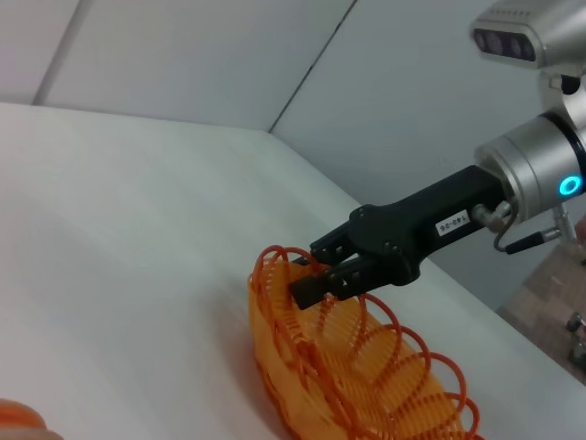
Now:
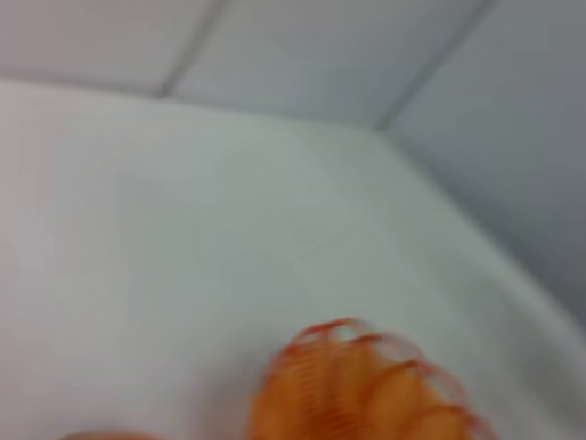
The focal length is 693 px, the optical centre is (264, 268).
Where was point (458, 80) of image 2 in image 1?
[332, 78]
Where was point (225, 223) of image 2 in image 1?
[109, 219]
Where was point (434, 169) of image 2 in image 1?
[324, 167]
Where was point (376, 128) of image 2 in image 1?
[263, 134]
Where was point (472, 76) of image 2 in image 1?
[345, 73]
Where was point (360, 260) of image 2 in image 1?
[257, 247]
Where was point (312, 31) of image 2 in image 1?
[178, 34]
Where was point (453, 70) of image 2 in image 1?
[326, 69]
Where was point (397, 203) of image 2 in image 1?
[290, 197]
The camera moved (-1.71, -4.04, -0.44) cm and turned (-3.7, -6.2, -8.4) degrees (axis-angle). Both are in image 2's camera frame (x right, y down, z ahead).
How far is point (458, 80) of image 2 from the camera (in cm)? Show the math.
Same point in image 1: (332, 78)
Lens distortion: small
Corrected for the turn = (332, 78) rotated by (3.7, 6.2, 8.4) degrees = (442, 43)
Shift in y = 43 − 80 = -37 px
Pixels from centre = 43 − 268 = -225 px
Depth = (focal length × move down − pixels from centre × move ahead) / shift = (693 × (-4.04) − (-225) × (-0.44)) / (-37) = (-2799.72 − 99) / (-37) = -2898.72 / (-37) = 78.3 cm
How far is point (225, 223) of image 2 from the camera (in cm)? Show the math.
Same point in image 1: (109, 219)
Lens distortion: small
Corrected for the turn = (109, 219) rotated by (3.7, 6.2, 8.4) degrees = (197, 159)
Shift in y = 159 − 223 = -64 px
Pixels from centre = 159 − 268 = -109 px
Depth = (focal length × move down − pixels from centre × move ahead) / shift = (693 × (-4.04) − (-109) × (-0.44)) / (-64) = (-2799.72 − 47.96) / (-64) = -2847.68 / (-64) = 44.5 cm
